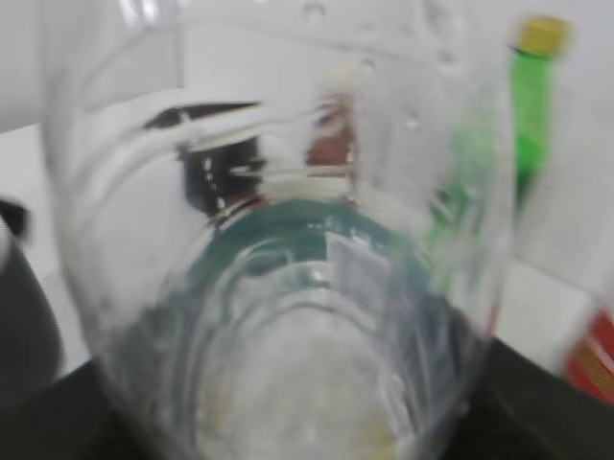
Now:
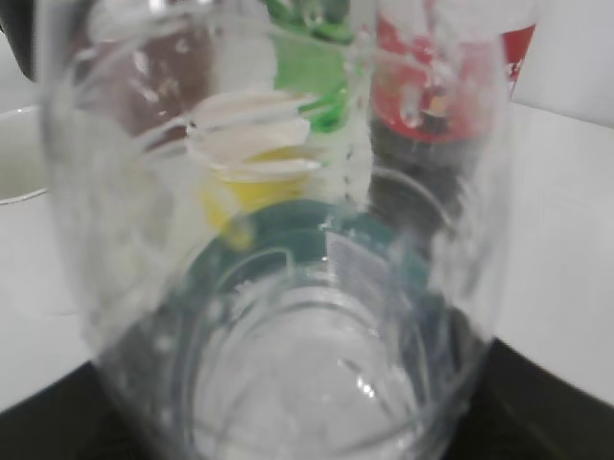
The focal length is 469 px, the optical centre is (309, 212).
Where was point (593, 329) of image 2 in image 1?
out of view
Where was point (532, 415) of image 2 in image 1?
on the gripper
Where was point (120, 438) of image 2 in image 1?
on the gripper
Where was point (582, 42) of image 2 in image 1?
out of view
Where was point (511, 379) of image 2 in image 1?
on the gripper
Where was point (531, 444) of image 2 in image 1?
on the gripper
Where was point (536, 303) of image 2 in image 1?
out of view
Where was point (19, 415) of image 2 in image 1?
on the gripper
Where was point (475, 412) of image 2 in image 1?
on the gripper
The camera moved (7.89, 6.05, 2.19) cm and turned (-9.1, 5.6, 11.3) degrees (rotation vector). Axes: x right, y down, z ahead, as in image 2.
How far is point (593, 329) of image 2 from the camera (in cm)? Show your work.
Same point in image 1: out of view, so can't triangulate
Estimated depth ≈ 29.5 cm
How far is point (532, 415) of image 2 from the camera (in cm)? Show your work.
Same point in image 1: it moves with the camera, so can't triangulate
Estimated depth ≈ 6.3 cm
